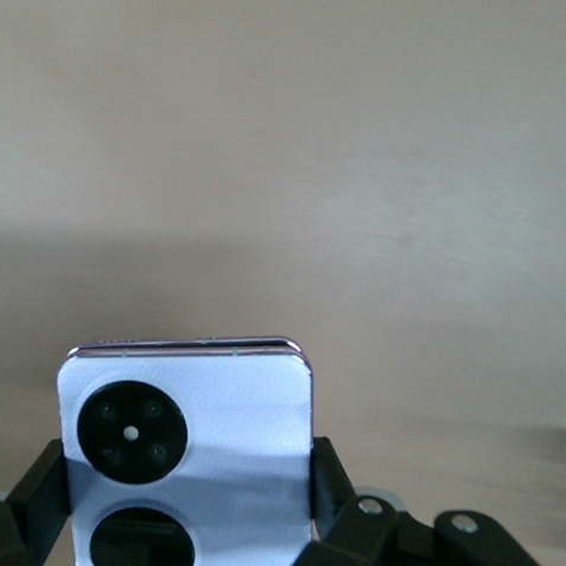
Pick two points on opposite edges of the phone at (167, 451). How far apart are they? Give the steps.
True span ≈ 7.1 cm
Edges: (64, 451), (310, 451)
Apparent span = 310 - 64 = 246 px
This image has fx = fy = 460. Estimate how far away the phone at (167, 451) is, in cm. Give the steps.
Depth = focal length * true span / apparent span = 460 * 7.1 / 246 = 13.3 cm
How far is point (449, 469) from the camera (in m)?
0.378
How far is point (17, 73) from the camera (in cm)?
38.0
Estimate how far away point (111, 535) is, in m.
0.134
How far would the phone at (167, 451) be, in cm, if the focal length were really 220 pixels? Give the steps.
Depth = focal length * true span / apparent span = 220 * 7.1 / 246 = 6.3 cm
